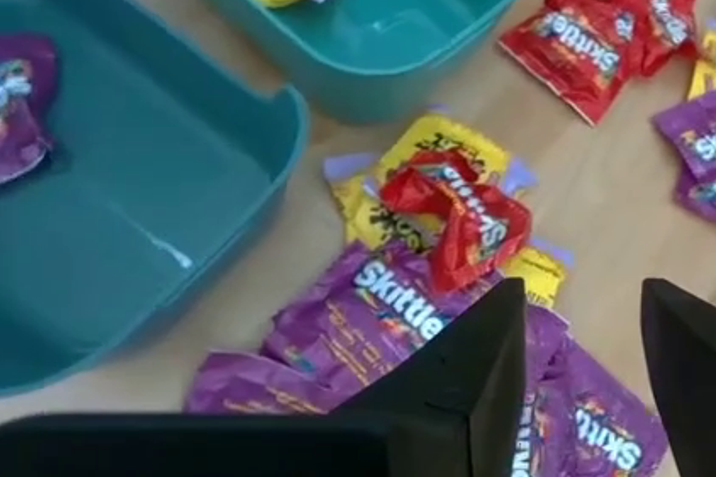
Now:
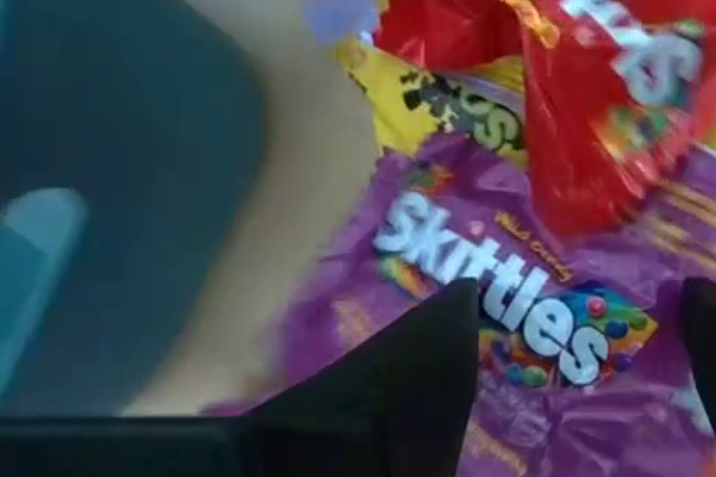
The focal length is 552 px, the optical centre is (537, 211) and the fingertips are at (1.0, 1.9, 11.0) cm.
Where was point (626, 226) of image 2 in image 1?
[466, 293]
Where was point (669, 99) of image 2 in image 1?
[492, 245]
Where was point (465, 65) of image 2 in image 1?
[407, 212]
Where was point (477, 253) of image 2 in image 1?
[404, 293]
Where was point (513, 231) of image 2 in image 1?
[420, 287]
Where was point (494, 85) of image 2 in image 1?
[419, 224]
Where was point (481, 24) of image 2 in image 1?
[425, 198]
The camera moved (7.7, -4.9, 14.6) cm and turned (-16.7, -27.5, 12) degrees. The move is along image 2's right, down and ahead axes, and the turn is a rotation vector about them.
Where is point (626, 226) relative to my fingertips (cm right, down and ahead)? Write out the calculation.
In image 1: (466, 293)
Lens distortion: small
With the camera's turn undone = (466, 293) rotated by (16.7, 27.5, -12) degrees = (742, 113)
Parallax in x = 742 − 626 = 116 px
Pixels from centre = 742 − 537 = 205 px
Depth = (focal length × move right − pixels from centre × move ahead) ÷ parallax = (552 × 7.7 − 205 × 14.6) ÷ 116 = (4250.4 − 2993) ÷ 116 = 1257.4 ÷ 116 = 10.8 cm
Right of the camera = (x − centre x) × depth ÷ focal length = (626 − 537) × 10.8 ÷ 552 = 1.7 cm
Down from the camera = (y − centre y) × depth ÷ focal length = (226 − 211) × 10.8 ÷ 552 = 0.3 cm
Offset = (right, down, depth) − fingertips = (1.7, 0.3, 10.8) − (1.0, 1.9, 11.0) = (0.7, -1.6, -0.2) cm
Is that point where the fingertips would close? maybe
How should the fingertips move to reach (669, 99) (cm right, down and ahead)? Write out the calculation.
In image 1: (492, 245)
Lens distortion: small
With the camera's turn undone = (492, 245) rotated by (16.7, 27.5, -12) degrees = (763, 55)
Parallax in x = 763 − 669 = 94 px
Pixels from centre = 763 − 537 = 226 px
Depth = (focal length × move right − pixels from centre × move ahead) ÷ parallax = (552 × 7.7 − 226 × 14.6) ÷ 94 = (4250.4 − 3299.6) ÷ 94 = 950.8 ÷ 94 = 10.1 cm
Right of the camera = (x − centre x) × depth ÷ focal length = (669 − 537) × 10.1 ÷ 552 = 2.4 cm
Down from the camera = (y − centre y) × depth ÷ focal length = (99 − 211) × 10.1 ÷ 552 = -2.0 cm
Offset = (right, down, depth) − fingertips = (2.4, -2.0, 10.1) − (1.0, 1.9, 11.0) = (1.4, -3.9, -0.9) cm
Is that point where the fingertips would close? no
